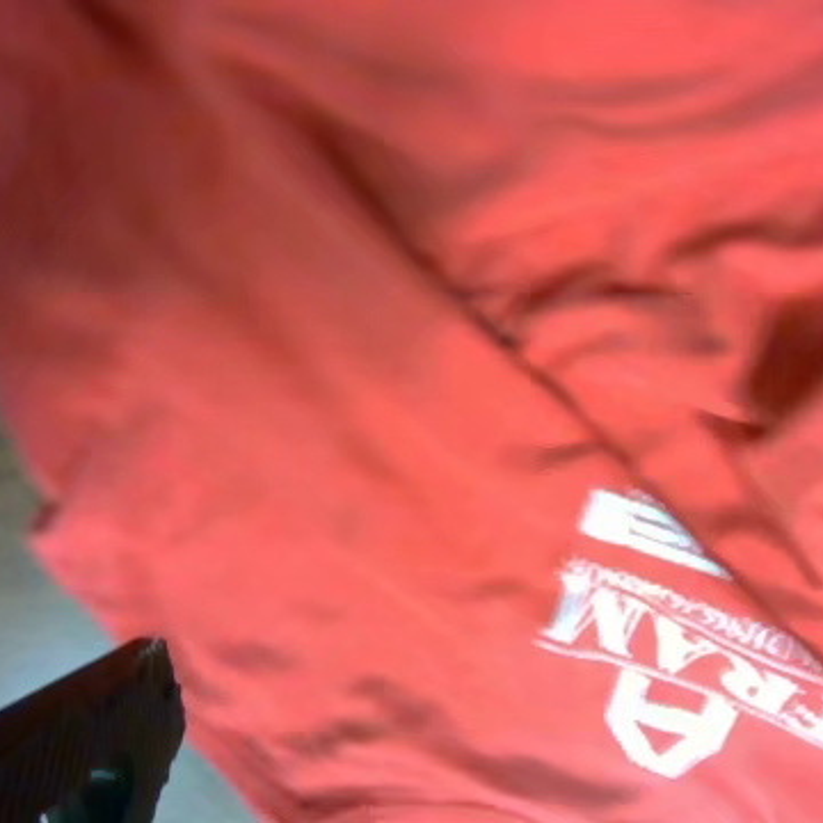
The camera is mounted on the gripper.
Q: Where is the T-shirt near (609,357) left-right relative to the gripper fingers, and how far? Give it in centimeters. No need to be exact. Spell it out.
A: three centimetres to the right
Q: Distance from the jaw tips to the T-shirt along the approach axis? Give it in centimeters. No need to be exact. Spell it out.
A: sixteen centimetres
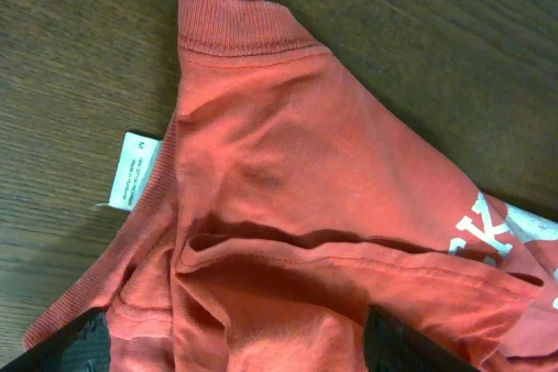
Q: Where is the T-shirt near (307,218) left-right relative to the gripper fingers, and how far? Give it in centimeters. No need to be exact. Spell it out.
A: three centimetres to the right
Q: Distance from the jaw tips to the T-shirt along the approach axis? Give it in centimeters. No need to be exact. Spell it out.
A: seven centimetres
